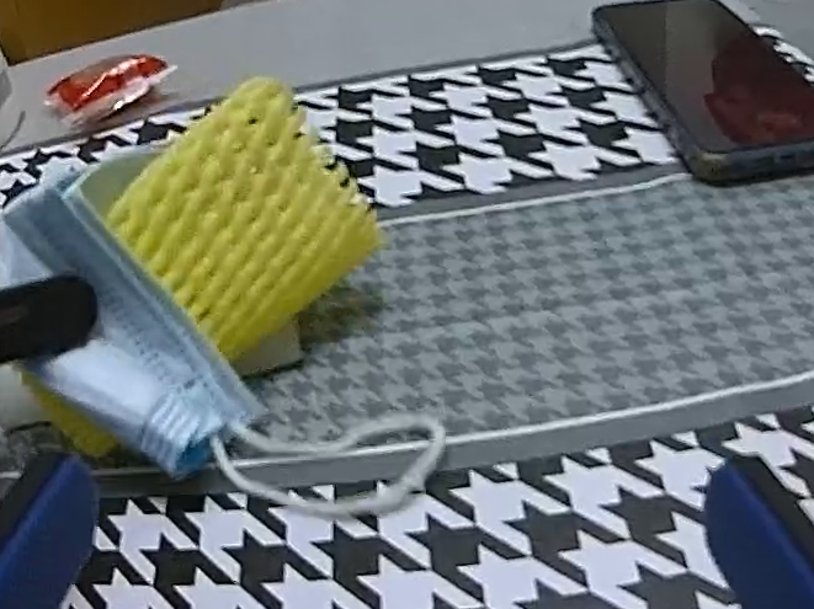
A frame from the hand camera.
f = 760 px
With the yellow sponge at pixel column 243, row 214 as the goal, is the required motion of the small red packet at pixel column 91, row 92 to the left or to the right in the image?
right
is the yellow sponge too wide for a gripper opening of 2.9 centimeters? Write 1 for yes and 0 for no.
1
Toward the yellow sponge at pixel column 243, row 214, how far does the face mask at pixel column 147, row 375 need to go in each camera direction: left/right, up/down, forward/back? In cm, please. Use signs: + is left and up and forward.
-2.4, 4.4, 1.9
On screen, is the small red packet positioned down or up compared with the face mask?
up
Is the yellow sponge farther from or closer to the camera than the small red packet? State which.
closer
